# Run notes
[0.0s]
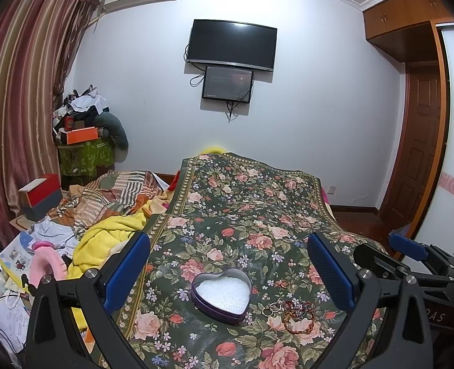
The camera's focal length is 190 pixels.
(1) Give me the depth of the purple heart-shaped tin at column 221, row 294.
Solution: About 27 cm
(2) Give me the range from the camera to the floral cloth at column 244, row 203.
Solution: About 71 cm
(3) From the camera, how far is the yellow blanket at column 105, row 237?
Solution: About 42 cm
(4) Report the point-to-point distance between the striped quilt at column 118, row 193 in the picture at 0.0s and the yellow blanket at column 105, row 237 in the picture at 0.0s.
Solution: About 58 cm
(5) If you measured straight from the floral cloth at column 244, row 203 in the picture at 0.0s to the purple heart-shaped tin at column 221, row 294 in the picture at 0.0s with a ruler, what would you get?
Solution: About 47 cm
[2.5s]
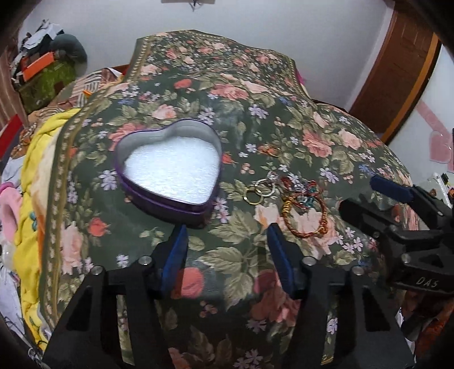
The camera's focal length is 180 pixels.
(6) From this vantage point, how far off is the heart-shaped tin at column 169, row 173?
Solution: About 14 cm
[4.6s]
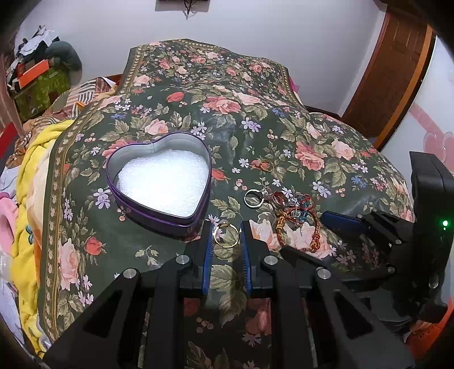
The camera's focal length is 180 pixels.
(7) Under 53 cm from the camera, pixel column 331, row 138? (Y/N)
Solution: Y
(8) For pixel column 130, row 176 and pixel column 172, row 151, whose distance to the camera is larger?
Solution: Pixel column 172, row 151
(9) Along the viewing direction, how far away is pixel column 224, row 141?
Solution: About 22 cm
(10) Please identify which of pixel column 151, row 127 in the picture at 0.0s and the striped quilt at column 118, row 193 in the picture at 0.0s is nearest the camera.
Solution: The striped quilt at column 118, row 193 in the picture at 0.0s
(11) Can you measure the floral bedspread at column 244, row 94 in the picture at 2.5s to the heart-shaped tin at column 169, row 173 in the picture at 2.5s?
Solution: About 19 cm
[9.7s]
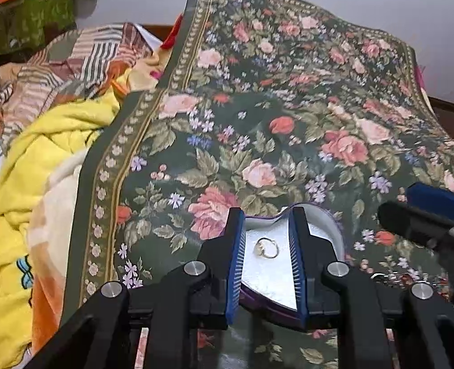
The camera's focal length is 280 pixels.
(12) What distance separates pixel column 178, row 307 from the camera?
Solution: About 7 cm
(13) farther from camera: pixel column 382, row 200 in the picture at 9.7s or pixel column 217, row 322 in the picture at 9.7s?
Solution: Pixel column 382, row 200 in the picture at 9.7s
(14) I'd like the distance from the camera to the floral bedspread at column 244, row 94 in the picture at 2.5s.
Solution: About 25 cm
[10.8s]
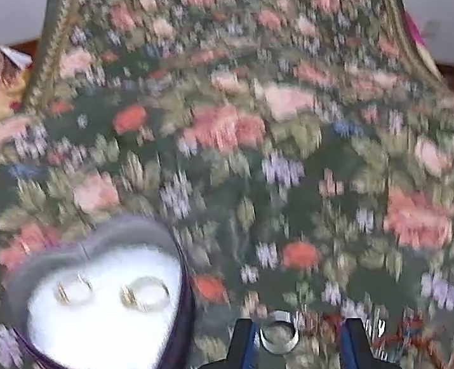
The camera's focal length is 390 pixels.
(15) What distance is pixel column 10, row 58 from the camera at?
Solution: About 85 cm
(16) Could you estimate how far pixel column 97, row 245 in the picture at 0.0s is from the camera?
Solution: About 38 cm
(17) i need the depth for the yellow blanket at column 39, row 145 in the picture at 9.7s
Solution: About 33 cm
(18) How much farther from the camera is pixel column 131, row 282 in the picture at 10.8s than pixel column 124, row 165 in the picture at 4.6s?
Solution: 5 cm
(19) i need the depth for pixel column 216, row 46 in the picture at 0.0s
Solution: About 124 cm
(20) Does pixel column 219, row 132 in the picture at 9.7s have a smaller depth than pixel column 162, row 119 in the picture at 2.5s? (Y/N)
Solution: N
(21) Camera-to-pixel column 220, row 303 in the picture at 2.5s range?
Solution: About 10 cm
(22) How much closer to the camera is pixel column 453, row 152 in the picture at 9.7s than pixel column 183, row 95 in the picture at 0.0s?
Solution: 113 cm
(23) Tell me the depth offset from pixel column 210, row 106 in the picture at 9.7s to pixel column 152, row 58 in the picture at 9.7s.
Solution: About 27 cm
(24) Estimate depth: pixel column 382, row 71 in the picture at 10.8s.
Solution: About 65 cm
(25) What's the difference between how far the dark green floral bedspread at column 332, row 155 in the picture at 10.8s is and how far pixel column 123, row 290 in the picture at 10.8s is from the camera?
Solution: About 9 cm
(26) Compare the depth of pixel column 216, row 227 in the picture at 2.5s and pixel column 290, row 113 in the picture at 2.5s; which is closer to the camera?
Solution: Pixel column 216, row 227 in the picture at 2.5s
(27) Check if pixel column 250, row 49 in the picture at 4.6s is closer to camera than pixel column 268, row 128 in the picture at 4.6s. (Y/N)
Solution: N
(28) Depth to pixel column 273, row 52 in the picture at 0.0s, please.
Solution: About 126 cm
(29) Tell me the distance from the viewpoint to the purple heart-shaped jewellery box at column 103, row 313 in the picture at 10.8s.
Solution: About 18 cm
